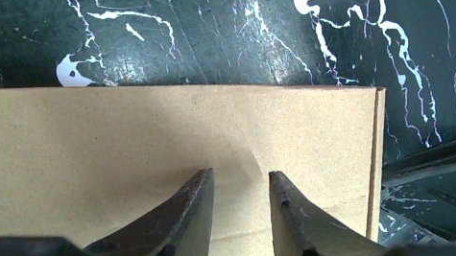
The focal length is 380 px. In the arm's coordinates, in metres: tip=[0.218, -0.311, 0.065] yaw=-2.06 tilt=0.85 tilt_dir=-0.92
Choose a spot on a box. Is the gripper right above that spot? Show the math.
Box: at (68, 162)
Going straight down, the gripper lands at: (234, 177)
Gap right in the image ≈ -0.062 m
Gap up in the image ≈ 0.011 m
Image right, in the arm's axes = (cos(yaw), sin(yaw)) = (cos(-2.06), sin(-2.06)) = (-0.470, -0.883)
Image up, in the arm's axes = (-sin(yaw), cos(yaw)) = (0.883, -0.470)
Move = gap right × image right + gap up × image up = -0.062 × (-0.470, -0.883) + 0.011 × (0.883, -0.470) = (0.039, 0.050) m
New position = tip + move = (0.218, -0.311) + (0.039, 0.050) = (0.257, -0.261) m
Length of the move = √(0.039² + 0.050²) = 0.063 m
Lined up (within 0.02 m)? 0.063 ≥ 0.02, so no
